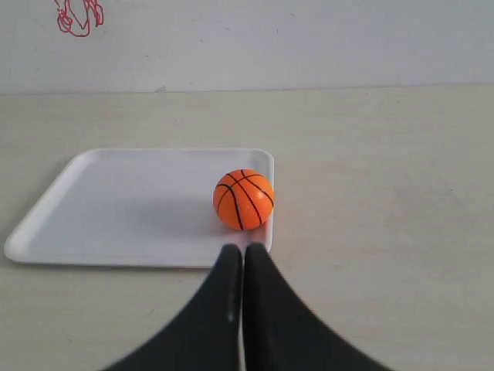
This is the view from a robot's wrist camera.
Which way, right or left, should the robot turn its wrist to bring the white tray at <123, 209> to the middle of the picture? left
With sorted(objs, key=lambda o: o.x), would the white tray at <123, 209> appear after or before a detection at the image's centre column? before
